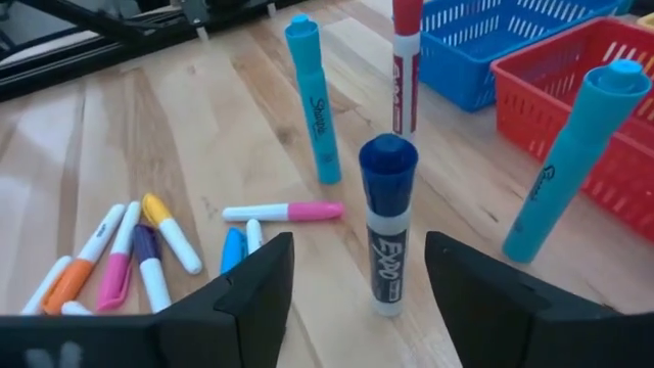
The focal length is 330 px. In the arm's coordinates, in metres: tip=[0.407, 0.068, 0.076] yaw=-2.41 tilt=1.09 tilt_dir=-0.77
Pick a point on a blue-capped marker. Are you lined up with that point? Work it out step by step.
Blue-capped marker: pixel (616, 85)
Spot straight below the gripper: (368, 333)
Error right in the picture ≈ 0.089 m
Error up in the picture ≈ 0.041 m
Picture right, in the arm's axes = (cos(yaw), sin(yaw)) = (cos(-2.41), sin(-2.41)) = (-0.744, -0.668)
Picture up, in the arm's axes = (-sin(yaw), cos(yaw)) = (0.668, -0.744)
Move = error right × picture right + error up × picture up = 0.089 × (-0.744, -0.668) + 0.041 × (0.668, -0.744) = (-0.039, -0.090) m
Goal = tip + move = (0.407, 0.068) + (-0.039, -0.090) = (0.368, -0.022) m
Length of the move = √((-0.039)² + (-0.090)²) = 0.098 m
Lined up (within 0.02 m)? 0.098 ≥ 0.02, so no
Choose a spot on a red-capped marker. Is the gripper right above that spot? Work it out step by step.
Red-capped marker: pixel (405, 40)
Spot straight below the gripper: (368, 333)
Error right in the picture ≈ 0.036 m
Error up in the picture ≈ 0.143 m
Picture right, in the arm's axes = (cos(yaw), sin(yaw)) = (cos(-2.41), sin(-2.41)) = (-0.744, -0.668)
Picture up, in the arm's axes = (-sin(yaw), cos(yaw)) = (0.668, -0.744)
Move = error right × picture right + error up × picture up = 0.036 × (-0.744, -0.668) + 0.143 × (0.668, -0.744) = (0.069, -0.130) m
Goal = tip + move = (0.407, 0.068) + (0.069, -0.130) = (0.476, -0.062) m
Length of the move = √(0.069² + (-0.130)²) = 0.147 m
Lined up (within 0.02 m)? 0.147 ≥ 0.02, so no
